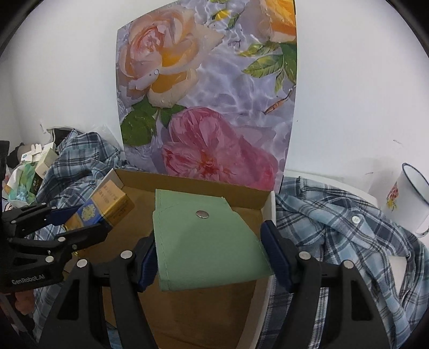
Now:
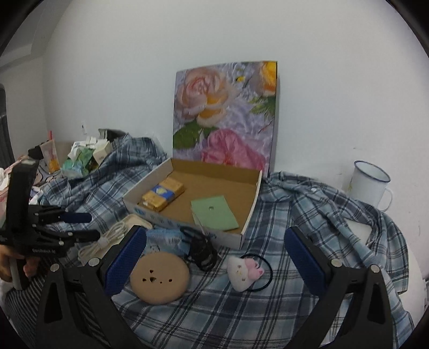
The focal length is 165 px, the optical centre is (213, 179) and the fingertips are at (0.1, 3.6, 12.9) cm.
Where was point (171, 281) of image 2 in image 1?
out of view
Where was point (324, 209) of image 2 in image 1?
[372, 263]
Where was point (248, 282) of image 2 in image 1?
out of view
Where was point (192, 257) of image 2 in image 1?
out of view
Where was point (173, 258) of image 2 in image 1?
out of view
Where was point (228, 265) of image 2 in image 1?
out of view
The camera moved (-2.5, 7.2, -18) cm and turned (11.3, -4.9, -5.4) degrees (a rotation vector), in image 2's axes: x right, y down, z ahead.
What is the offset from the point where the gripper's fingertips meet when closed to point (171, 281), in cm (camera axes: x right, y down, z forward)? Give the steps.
Same point in image 1: out of view, so can't triangulate
Depth ≈ 16.9 cm
Right of the camera ≈ -5.1 cm
Down from the camera ≈ 12.4 cm
Offset = (right, down, depth) - fingertips = (-5.1, 12.4, 16.9) - (0.1, 3.6, 12.9) = (-5.2, 8.8, 4.0) cm
Between the fingers? no
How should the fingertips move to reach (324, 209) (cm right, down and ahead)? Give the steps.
Same point in image 1: (372, 263)
Lens distortion: too large to triangulate
Depth ≈ 23.9 cm
Right of the camera ≈ 19.5 cm
Down from the camera ≈ 5.2 cm
Offset = (right, down, depth) - fingertips = (19.5, 5.2, 23.9) - (0.1, 3.6, 12.9) = (19.4, 1.6, 11.0) cm
Between the fingers? no
